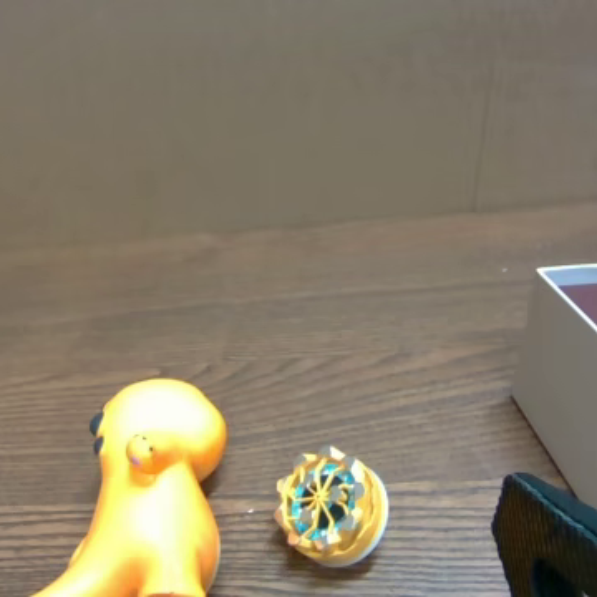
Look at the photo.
To guard the orange dinosaur toy at pixel 148,549 against a sideways collision with the small round gold toy at pixel 332,511, on which side of the orange dinosaur toy at pixel 148,549 should a bumper go, left or right? right
To back away from the orange dinosaur toy at pixel 148,549, should the gripper move toward the left or right side of the image? right
